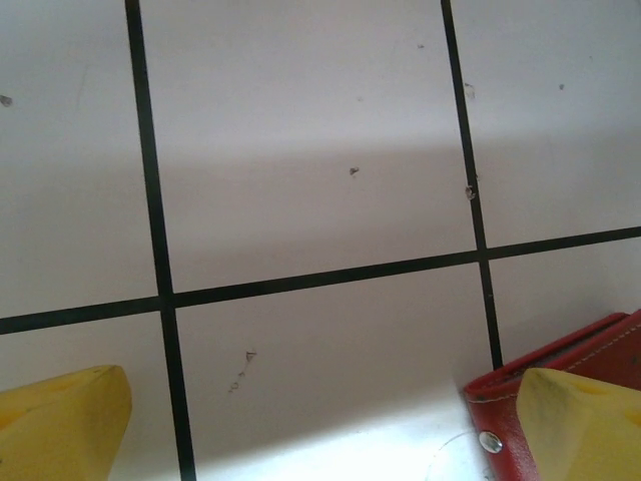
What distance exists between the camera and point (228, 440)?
10.8cm

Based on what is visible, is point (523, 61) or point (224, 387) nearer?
point (224, 387)

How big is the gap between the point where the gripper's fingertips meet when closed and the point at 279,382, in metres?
0.02

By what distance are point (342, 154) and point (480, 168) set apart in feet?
0.16

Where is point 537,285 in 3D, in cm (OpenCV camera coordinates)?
(7.6, 1.5, 13.7)

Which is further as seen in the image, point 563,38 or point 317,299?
point 563,38

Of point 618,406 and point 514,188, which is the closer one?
point 618,406

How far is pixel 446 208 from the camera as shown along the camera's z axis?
13.0 centimetres

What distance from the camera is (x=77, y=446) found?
0.08 m

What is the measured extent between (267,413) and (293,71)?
0.10 metres

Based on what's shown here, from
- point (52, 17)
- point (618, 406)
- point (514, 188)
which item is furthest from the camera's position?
point (514, 188)

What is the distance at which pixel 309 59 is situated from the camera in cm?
12.1

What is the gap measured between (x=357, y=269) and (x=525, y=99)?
0.09 meters

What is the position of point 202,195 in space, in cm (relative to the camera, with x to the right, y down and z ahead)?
(-3.2, -1.3, 11.1)

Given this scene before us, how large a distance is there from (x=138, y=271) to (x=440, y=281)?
0.295 feet

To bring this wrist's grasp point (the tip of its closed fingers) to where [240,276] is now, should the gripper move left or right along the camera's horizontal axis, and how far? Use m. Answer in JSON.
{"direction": "left", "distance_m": 0.023}

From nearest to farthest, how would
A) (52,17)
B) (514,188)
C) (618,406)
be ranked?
(618,406) → (52,17) → (514,188)

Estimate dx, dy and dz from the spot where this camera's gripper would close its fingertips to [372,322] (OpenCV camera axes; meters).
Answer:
(0.015, -0.010, 0.027)

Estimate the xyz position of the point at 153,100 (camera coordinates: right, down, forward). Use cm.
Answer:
(-4.6, -3.9, 10.9)

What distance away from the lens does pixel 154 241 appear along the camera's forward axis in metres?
0.11

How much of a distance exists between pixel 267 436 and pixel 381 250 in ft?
0.21

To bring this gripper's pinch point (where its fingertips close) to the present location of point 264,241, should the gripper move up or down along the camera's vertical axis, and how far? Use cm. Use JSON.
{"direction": "up", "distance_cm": 3.5}

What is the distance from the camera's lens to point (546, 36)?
0.14 m

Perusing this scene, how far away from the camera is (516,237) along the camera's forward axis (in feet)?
0.45

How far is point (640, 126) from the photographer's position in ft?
0.51

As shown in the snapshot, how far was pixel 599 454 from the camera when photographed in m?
0.07

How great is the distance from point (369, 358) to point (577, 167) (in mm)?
105
